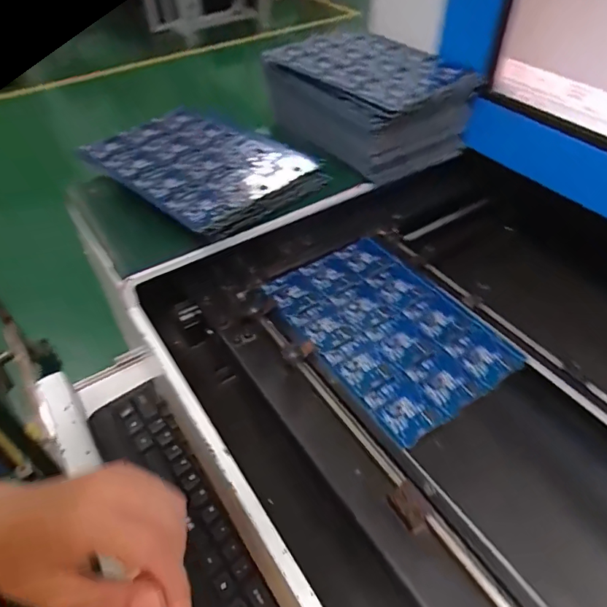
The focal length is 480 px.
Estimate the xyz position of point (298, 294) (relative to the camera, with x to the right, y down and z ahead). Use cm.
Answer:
(-0.5, -0.8, 43.1)

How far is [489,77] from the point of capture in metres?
0.490

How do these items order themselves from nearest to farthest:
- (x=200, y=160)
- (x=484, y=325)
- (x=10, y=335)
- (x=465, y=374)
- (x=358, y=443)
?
(x=358, y=443) → (x=465, y=374) → (x=484, y=325) → (x=200, y=160) → (x=10, y=335)

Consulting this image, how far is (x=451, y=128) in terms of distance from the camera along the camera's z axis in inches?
20.40

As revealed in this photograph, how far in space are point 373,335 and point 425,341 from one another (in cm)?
4.3

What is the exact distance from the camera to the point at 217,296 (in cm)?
46.6

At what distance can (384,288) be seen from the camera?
0.435 meters

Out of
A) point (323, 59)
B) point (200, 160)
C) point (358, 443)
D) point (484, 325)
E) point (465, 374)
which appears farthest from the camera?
point (323, 59)

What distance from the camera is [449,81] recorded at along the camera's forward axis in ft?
1.529

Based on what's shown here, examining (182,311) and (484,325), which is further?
(182,311)

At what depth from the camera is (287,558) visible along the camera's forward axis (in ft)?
0.884

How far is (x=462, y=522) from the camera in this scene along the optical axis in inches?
11.31

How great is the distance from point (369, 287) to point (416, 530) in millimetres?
211

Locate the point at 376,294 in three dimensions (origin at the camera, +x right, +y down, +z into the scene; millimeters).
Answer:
(66, -8, 429)

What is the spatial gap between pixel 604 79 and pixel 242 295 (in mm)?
381

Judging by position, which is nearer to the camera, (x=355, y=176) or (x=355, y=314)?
(x=355, y=314)

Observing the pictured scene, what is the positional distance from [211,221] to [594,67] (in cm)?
37.0

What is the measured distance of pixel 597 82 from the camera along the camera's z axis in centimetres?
43.4

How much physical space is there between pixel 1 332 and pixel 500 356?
123.5 cm

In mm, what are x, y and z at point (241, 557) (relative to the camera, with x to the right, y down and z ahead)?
(-54, 219, 410)

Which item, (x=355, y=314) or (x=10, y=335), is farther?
(x=10, y=335)

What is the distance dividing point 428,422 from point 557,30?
14.71 inches

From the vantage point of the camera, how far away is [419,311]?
411 mm
